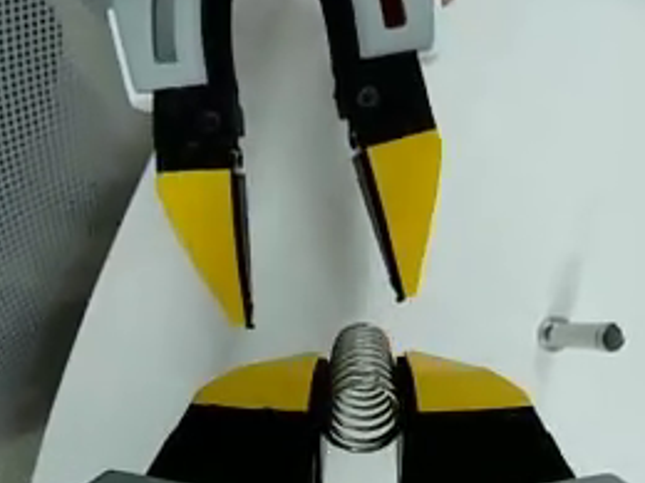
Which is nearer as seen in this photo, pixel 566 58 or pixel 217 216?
pixel 217 216

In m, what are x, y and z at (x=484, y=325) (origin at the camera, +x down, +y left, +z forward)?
(0.041, -0.073, 0.233)

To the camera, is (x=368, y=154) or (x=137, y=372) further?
(x=137, y=372)

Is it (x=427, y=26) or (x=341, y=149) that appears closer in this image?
(x=427, y=26)

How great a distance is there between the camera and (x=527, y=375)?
22.9 centimetres

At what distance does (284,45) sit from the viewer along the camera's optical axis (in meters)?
0.253

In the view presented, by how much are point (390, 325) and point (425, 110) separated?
0.408ft

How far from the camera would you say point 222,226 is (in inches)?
5.40

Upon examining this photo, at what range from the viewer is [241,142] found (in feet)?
0.809

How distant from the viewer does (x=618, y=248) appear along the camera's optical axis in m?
0.236

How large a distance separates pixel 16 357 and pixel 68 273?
0.057 meters

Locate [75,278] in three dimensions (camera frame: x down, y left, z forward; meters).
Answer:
(0.026, 0.136, 0.270)

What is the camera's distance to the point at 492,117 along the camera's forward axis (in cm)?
24.7

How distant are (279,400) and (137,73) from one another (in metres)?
0.090

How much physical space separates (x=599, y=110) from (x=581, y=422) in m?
0.162

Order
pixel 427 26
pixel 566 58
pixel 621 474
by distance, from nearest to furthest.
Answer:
1. pixel 427 26
2. pixel 621 474
3. pixel 566 58

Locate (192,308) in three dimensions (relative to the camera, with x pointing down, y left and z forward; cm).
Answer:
(3.2, 5.9, 23.6)

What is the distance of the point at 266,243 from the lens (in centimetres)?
23.9

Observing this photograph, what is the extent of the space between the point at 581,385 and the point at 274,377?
187mm

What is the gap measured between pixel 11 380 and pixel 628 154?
35.1 cm

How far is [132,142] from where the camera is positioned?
27.4 centimetres

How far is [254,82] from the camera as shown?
251 millimetres

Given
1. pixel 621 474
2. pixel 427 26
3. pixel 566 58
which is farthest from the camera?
pixel 566 58
